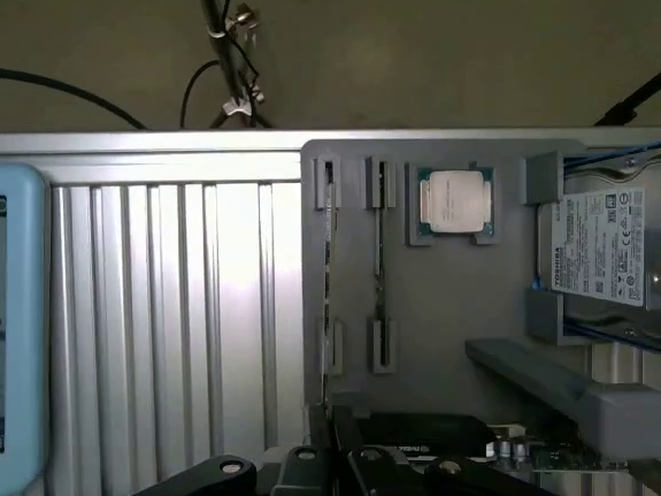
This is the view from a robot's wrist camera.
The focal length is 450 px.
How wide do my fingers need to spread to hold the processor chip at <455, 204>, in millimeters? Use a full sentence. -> To fit around the processor chip at <455, 204>, the fingers should spread 50 millimeters.
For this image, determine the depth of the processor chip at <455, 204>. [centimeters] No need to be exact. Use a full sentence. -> The range from the camera to the processor chip at <455, 204> is 31 centimeters.
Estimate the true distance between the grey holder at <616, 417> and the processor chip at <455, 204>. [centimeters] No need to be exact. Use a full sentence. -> Taking depth into account, the grey holder at <616, 417> and the processor chip at <455, 204> are 16 centimeters apart.
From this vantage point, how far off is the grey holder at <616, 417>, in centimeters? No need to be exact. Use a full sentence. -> In this image, the depth of the grey holder at <616, 417> is roughly 19 centimeters.
